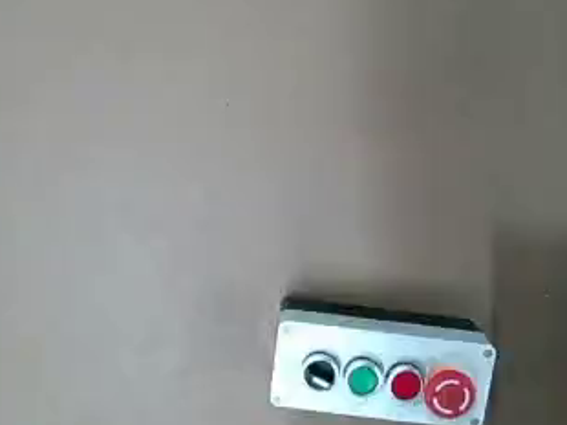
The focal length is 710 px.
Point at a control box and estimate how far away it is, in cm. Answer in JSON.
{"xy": [355, 361], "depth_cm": 55.0}
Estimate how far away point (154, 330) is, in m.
0.621
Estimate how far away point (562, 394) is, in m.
0.628
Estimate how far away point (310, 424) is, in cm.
63.5
